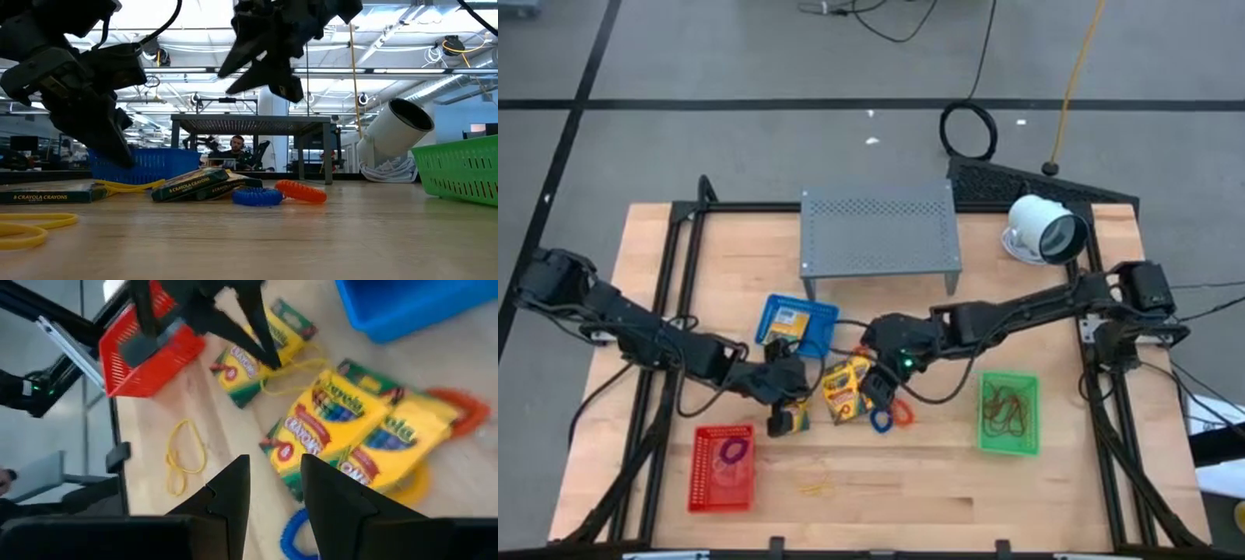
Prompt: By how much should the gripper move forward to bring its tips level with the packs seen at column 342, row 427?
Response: 7.9 cm

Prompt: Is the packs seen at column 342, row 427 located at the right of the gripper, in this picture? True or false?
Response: True

